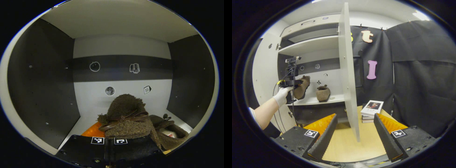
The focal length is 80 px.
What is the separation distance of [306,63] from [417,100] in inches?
51.58

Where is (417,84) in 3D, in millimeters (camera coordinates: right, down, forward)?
(814, -3, 519)

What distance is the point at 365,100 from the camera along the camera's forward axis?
101.9 cm

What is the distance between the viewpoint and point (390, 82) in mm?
957

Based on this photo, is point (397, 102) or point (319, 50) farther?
point (397, 102)

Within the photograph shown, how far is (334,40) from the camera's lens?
17.42 inches

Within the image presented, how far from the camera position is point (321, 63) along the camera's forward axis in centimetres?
66.8

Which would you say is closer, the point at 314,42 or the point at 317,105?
the point at 314,42

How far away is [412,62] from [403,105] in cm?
69.5

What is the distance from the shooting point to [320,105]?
71.8cm

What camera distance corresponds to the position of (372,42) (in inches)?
34.69

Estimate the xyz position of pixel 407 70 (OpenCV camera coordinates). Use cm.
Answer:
(76.7, -20.6, 65.2)

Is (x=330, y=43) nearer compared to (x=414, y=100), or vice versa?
(x=330, y=43)

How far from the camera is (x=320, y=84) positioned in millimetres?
702

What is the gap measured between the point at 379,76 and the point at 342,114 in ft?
2.524

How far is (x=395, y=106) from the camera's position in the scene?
94.2 cm

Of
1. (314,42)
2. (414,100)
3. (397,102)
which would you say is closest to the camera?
(314,42)

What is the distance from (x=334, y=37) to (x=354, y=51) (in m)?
0.569

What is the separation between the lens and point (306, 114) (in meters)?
0.565

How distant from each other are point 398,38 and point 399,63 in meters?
0.423

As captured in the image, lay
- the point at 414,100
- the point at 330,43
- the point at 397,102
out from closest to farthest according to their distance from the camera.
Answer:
the point at 330,43 < the point at 414,100 < the point at 397,102

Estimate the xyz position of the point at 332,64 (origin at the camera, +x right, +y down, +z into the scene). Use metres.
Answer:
(-0.112, -0.208, 0.685)
